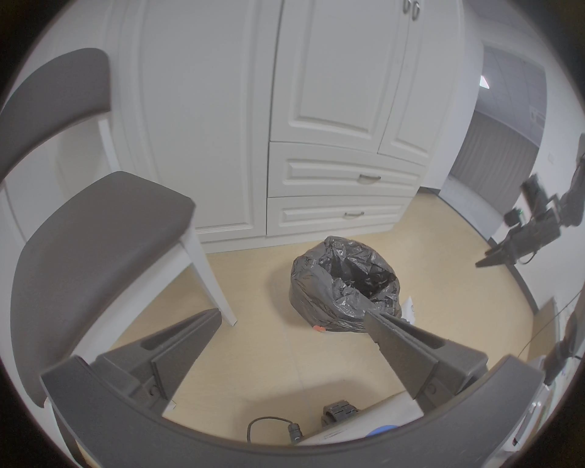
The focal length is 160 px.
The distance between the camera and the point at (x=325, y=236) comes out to 771 millimeters.
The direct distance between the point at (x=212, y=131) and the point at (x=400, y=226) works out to 1187 millimeters.
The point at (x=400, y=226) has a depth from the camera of 986 millimeters.
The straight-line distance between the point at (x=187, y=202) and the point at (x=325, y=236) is 668 millimeters.
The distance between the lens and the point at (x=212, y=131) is 334 millimeters.
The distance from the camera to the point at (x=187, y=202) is 175 millimeters.
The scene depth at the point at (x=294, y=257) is 694 millimeters.
